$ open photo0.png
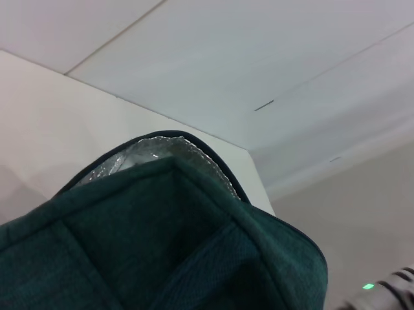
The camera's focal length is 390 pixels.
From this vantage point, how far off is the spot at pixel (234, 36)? 20.0 inches
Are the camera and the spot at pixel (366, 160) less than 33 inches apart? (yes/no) no
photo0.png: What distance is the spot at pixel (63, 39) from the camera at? 16.5 inches
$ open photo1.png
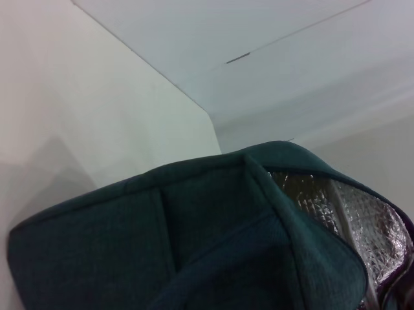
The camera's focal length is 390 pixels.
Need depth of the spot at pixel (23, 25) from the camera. 13.5 inches
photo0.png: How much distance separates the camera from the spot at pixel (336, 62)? 26.1 inches
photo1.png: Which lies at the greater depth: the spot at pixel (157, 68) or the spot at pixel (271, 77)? the spot at pixel (271, 77)
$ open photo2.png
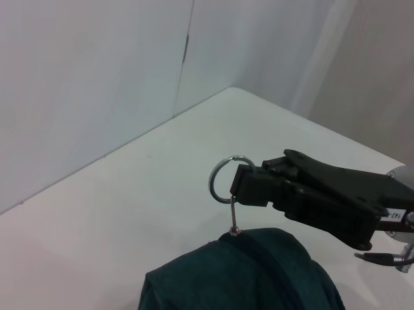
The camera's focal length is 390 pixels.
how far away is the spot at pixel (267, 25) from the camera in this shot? 31.3 inches
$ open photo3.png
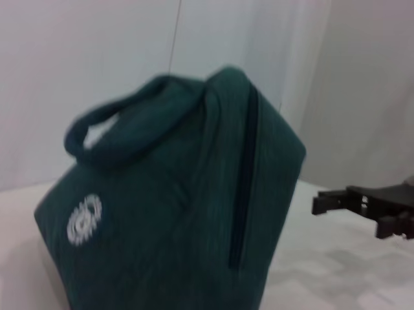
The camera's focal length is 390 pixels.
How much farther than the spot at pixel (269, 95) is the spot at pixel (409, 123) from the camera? 8.5 inches
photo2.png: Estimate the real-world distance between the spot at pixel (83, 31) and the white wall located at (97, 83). 2.9 inches
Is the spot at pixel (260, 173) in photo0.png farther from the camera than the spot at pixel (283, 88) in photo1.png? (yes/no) yes
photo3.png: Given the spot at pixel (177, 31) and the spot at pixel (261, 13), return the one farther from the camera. the spot at pixel (261, 13)
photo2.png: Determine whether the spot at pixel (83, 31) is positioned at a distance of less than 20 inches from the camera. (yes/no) yes
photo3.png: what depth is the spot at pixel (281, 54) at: 48.1 inches
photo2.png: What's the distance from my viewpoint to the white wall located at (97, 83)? 18.3 inches
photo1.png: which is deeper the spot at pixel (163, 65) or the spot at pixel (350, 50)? the spot at pixel (350, 50)
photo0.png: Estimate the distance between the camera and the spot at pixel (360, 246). 59.2 inches
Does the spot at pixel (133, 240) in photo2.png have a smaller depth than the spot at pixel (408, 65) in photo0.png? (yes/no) yes
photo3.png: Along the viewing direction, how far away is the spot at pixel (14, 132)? 20.4 inches
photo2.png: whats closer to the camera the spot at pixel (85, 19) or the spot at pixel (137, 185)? the spot at pixel (85, 19)
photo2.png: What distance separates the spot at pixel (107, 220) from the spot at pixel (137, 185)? 2.9 inches
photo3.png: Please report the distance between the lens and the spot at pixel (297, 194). 32.4 inches
